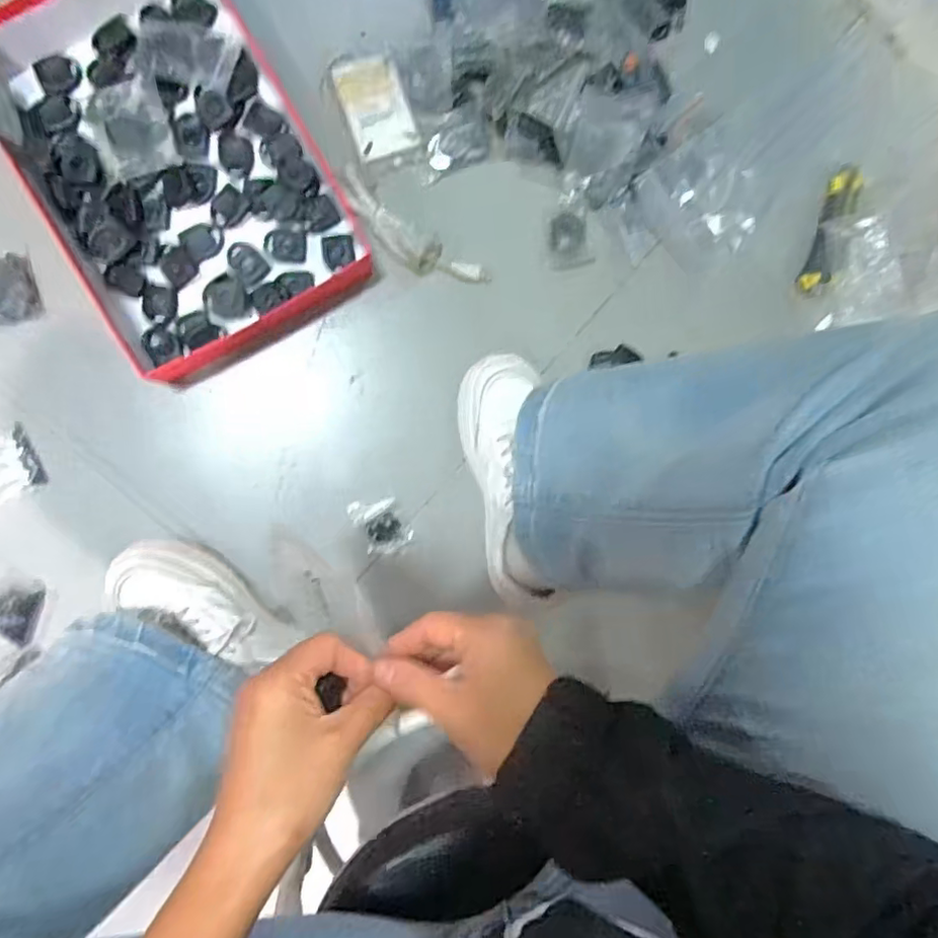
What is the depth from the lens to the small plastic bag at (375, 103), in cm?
57.9
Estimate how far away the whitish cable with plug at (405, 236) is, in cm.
57.8
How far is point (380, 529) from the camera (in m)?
0.597
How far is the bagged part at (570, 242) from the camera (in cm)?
61.2
